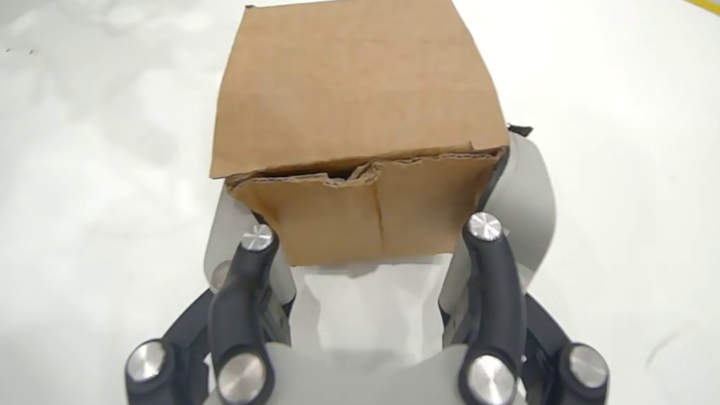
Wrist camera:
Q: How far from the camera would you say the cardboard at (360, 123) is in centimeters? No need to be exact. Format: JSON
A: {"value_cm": 10}
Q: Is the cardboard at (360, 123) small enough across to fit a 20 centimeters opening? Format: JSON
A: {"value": true}
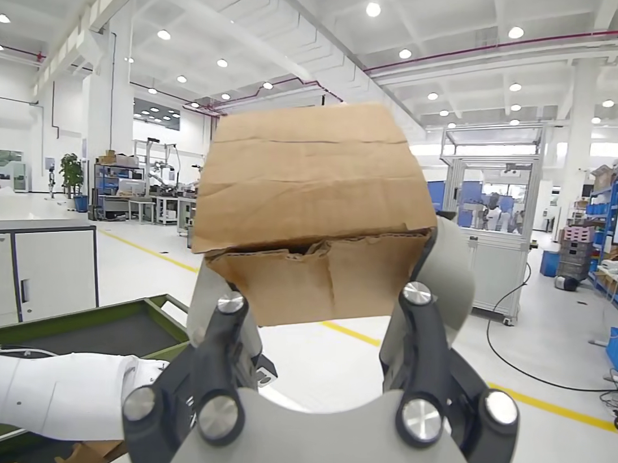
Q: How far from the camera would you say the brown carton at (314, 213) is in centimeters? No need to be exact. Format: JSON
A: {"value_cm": 9}
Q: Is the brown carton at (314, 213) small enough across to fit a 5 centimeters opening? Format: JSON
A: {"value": false}
